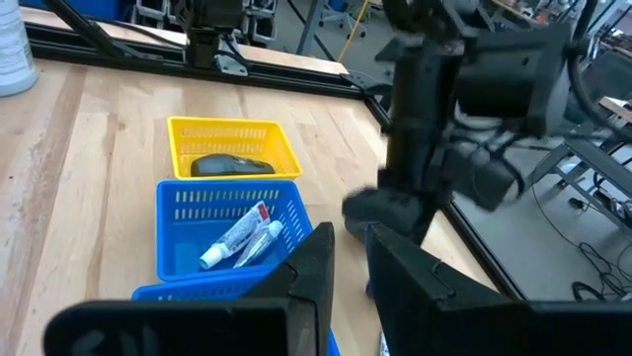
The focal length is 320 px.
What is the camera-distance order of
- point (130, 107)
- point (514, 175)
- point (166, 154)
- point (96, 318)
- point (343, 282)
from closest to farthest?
point (96, 318) < point (514, 175) < point (343, 282) < point (166, 154) < point (130, 107)

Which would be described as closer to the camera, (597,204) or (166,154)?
(166,154)

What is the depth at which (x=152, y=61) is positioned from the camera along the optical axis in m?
0.540

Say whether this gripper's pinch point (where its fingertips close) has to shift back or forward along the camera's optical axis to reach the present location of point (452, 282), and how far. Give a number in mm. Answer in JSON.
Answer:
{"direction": "back", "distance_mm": 45}

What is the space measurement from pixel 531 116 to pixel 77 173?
45.0 cm

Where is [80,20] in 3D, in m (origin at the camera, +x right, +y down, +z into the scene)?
(-0.355, -0.238, 0.473)

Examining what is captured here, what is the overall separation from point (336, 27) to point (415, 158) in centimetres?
411.3

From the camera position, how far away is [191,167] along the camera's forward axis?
39.3 cm

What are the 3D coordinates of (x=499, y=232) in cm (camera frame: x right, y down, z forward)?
(120.0, 35.1, 209.3)

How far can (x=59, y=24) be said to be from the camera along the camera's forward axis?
21.06 inches

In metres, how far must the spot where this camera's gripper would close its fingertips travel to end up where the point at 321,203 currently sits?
0.357

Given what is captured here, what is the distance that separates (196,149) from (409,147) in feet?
0.958

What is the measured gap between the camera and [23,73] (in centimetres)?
41.2

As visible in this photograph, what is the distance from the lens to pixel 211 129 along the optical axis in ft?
1.423

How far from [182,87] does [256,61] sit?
182 millimetres

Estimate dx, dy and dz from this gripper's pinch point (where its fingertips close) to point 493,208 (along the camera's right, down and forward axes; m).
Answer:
(0.135, 0.005, 0.153)

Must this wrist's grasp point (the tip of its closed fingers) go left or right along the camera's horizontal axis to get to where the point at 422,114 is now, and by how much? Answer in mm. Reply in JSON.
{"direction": "right", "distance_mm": 80}

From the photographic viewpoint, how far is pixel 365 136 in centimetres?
64.2

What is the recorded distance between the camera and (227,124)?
0.440 meters

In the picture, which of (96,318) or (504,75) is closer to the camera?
(96,318)

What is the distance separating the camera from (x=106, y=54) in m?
0.514

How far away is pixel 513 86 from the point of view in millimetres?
220

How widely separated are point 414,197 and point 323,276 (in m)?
0.245

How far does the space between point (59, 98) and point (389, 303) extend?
53.8 cm

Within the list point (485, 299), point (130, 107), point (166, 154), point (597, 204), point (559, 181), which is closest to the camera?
point (485, 299)

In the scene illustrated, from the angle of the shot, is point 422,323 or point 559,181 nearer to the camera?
point 422,323

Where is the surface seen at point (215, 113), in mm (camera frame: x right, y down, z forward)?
(-170, -111, 534)
